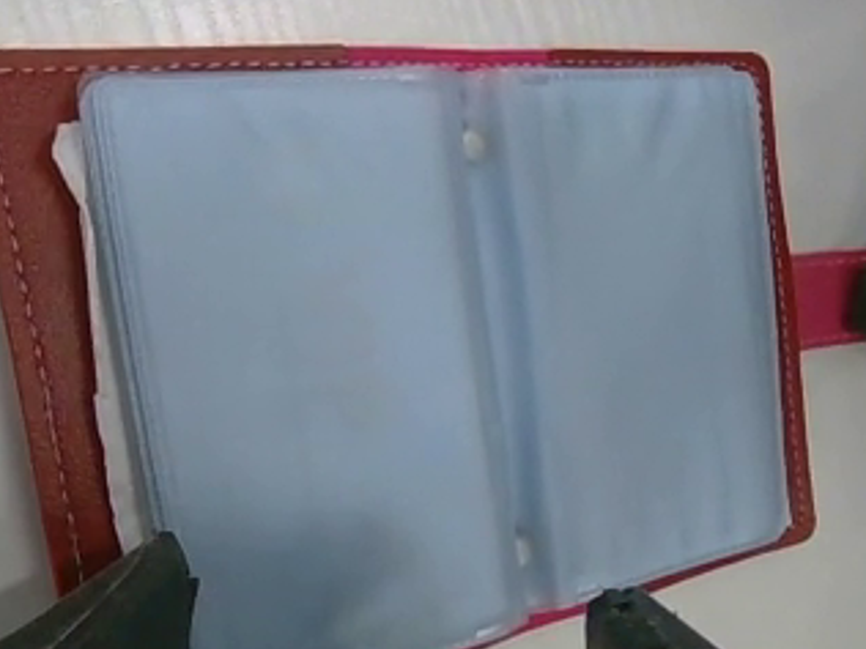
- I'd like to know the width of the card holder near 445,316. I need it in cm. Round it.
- roughly 10cm
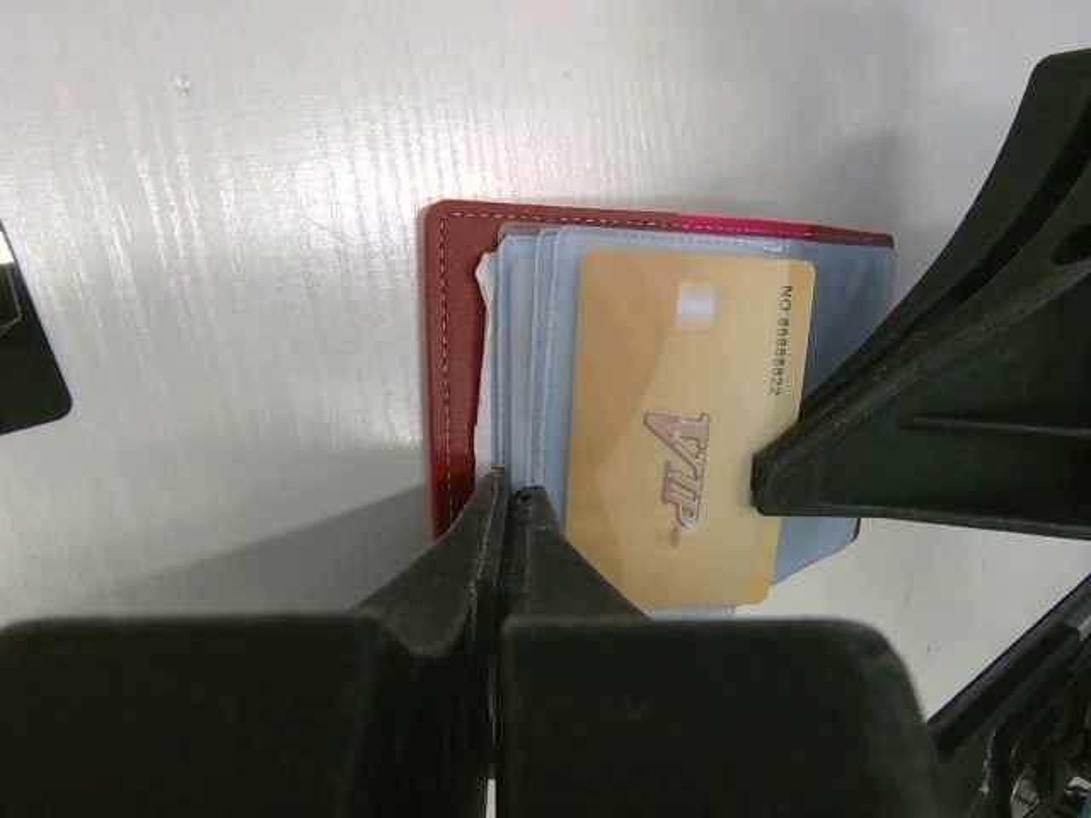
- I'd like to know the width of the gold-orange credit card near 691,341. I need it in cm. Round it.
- roughly 5cm
